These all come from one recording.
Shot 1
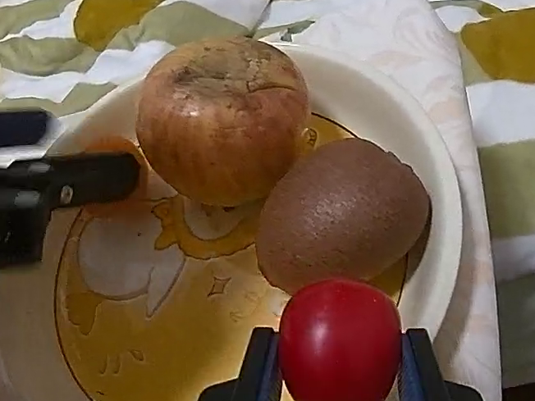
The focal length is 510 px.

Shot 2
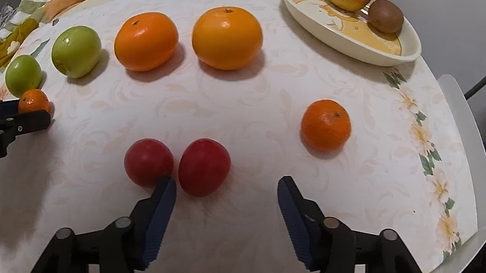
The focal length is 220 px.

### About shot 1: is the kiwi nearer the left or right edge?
Right

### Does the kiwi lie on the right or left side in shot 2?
Right

